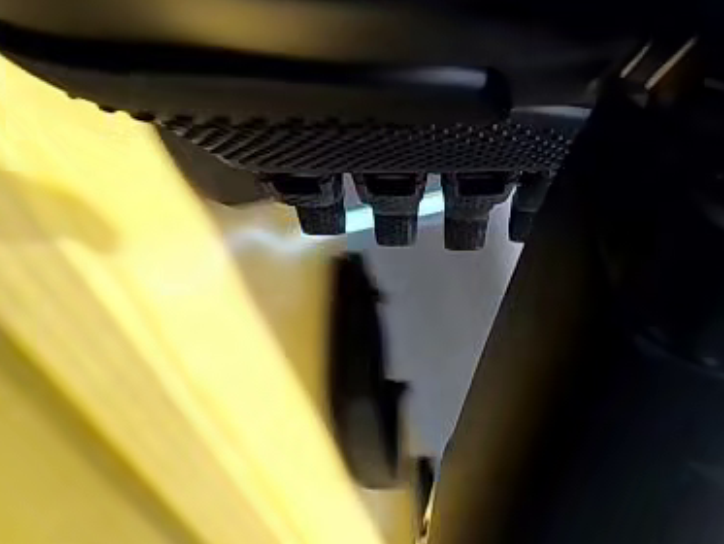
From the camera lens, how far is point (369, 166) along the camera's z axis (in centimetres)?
9.0

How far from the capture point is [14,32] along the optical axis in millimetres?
60

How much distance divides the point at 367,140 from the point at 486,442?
0.043m

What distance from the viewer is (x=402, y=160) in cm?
8.7

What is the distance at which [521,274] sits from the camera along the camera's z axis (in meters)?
0.065

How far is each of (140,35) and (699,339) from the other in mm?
58

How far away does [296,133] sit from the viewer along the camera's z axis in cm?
8.1

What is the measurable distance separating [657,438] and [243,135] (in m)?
0.064

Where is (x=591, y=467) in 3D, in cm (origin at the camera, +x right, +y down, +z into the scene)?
(2.3, 2.0, 5.7)

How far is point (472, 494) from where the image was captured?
0.225 feet

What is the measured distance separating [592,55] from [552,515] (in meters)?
0.047

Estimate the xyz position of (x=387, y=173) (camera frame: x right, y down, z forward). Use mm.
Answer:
(4, -16, 100)

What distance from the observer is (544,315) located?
59 millimetres

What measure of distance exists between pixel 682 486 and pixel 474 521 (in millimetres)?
24

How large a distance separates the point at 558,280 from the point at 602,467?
1.9 centimetres

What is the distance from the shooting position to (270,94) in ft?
0.210

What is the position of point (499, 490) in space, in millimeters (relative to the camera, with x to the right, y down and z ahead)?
(16, 25, 65)

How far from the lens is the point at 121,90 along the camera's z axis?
66mm
